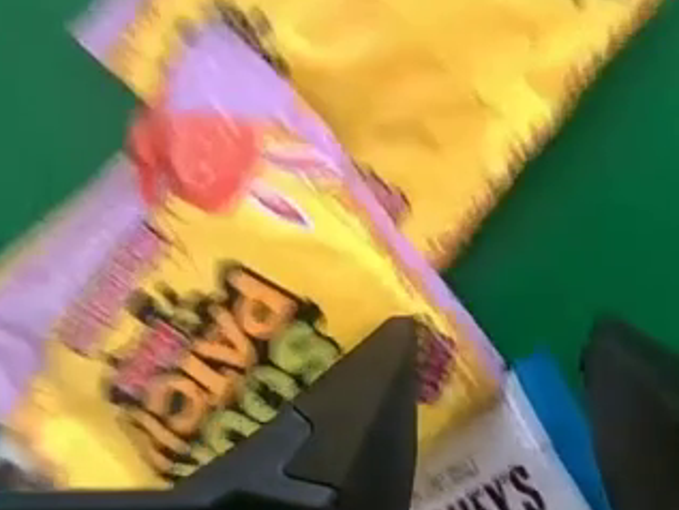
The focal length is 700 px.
(1) Camera distance of the spot at pixel column 219, row 43? [m] Number only.
Solution: 0.114
(2) Now find how far the blue-and-white packet at column 485, row 504 is from the spot at pixel column 517, row 324. [m] Number only.
Solution: 0.029
(3) If I'm looking through this camera, how far away is the blue-and-white packet at column 485, row 504? [m] Number only.
Solution: 0.110
(4) Compute the depth of the spot at pixel column 110, row 273 in camera coordinates. [m] Number only.
Solution: 0.124
